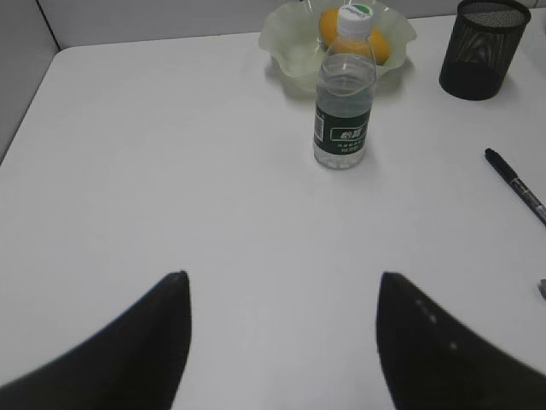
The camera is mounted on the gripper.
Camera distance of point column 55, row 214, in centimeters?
Roughly 45.0 cm.
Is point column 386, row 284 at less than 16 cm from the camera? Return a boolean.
True
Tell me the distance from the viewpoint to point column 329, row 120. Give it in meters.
Roughly 0.432 m.
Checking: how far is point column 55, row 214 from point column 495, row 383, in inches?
Roughly 18.3 in.
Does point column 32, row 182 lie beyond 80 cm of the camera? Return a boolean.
False
